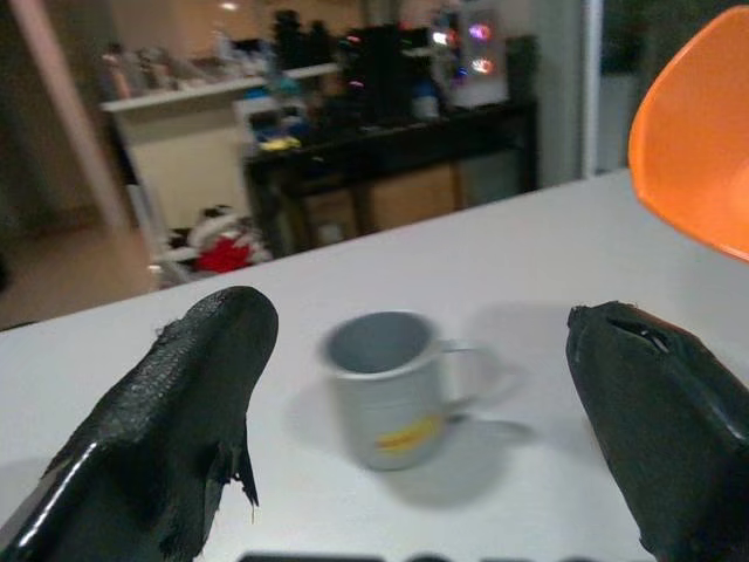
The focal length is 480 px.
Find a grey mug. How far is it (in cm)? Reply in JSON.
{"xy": [386, 392], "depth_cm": 27.3}
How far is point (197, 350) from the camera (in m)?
0.071
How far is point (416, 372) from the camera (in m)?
0.277
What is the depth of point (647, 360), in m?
0.074
